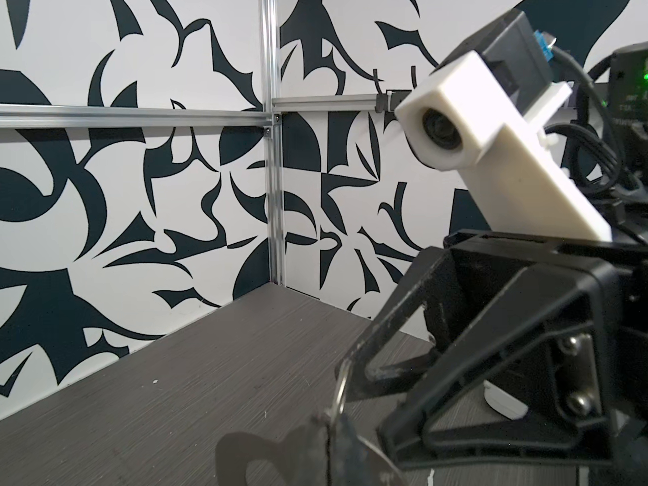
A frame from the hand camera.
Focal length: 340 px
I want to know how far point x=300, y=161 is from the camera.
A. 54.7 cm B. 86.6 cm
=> B.
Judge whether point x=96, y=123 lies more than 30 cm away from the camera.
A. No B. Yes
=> B.
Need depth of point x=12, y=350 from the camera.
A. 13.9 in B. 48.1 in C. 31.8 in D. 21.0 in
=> D.
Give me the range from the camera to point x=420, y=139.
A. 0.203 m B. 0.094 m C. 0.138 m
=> C.
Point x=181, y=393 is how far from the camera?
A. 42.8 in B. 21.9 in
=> B.
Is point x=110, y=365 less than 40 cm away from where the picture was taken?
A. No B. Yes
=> A.
